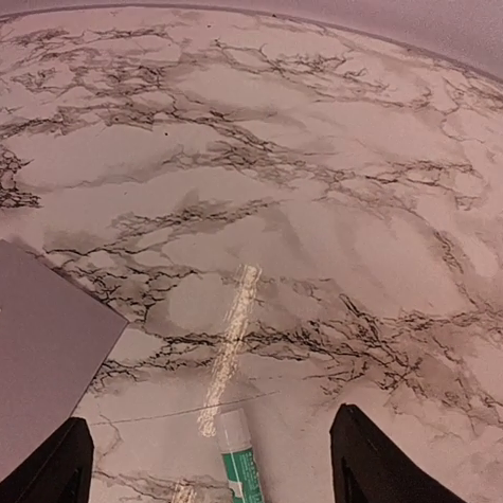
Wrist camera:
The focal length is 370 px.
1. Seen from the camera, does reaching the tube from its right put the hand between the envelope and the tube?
No
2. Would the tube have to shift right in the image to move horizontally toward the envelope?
No
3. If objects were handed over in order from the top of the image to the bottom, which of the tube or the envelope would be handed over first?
The envelope
